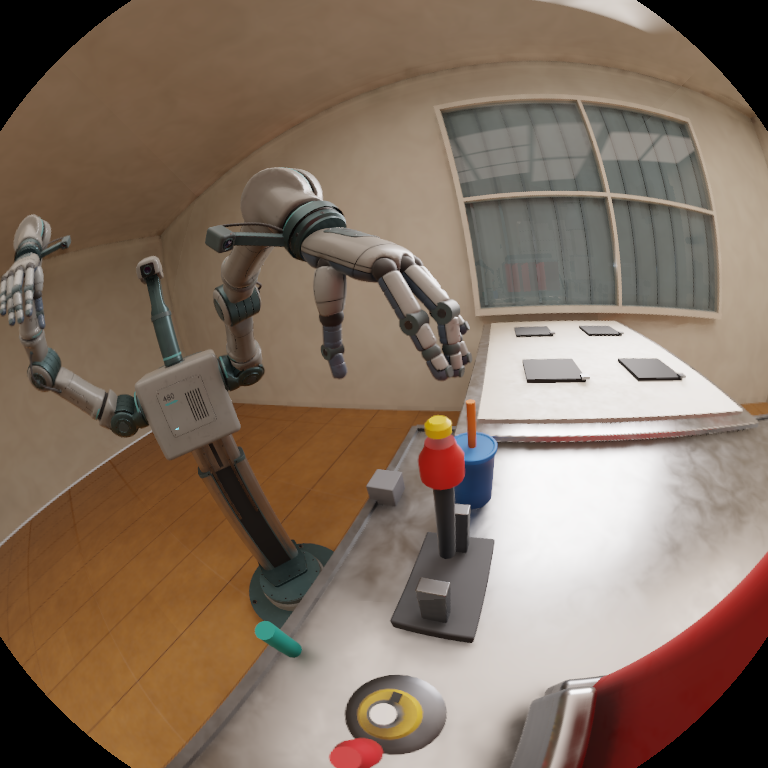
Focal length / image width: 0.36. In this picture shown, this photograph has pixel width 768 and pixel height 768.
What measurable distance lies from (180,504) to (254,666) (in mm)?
2252

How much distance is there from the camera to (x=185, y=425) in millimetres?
619

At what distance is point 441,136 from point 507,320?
166.4 cm

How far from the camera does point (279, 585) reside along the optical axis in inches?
38.05

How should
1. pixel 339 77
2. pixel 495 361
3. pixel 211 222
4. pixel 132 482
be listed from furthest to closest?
1. pixel 211 222
2. pixel 132 482
3. pixel 339 77
4. pixel 495 361

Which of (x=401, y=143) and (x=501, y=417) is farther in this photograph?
(x=401, y=143)

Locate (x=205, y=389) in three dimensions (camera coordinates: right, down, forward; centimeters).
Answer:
(-48.4, 1.5, 64.4)

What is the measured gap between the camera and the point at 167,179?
6.238ft

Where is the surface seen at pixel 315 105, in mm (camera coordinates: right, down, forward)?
(-656, -2669, 1631)

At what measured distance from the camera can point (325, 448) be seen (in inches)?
92.23

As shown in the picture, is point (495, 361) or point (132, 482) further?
point (132, 482)

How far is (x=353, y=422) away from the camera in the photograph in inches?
107.02

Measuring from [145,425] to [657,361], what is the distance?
1.812 metres

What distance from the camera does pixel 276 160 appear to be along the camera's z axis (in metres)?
2.148

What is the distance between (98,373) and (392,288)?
4.956 m

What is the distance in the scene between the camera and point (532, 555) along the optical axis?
0.354m

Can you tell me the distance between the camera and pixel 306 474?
2020mm

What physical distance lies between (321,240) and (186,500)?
2539 millimetres

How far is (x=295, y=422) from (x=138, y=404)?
8.036ft

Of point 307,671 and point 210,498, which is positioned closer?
point 307,671

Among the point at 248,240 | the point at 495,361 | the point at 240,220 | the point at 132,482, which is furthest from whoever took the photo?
the point at 240,220

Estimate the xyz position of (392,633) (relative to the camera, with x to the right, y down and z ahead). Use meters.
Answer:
(0.012, 0.358, 0.283)

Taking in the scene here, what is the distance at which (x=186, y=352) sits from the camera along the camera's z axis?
13.452 feet
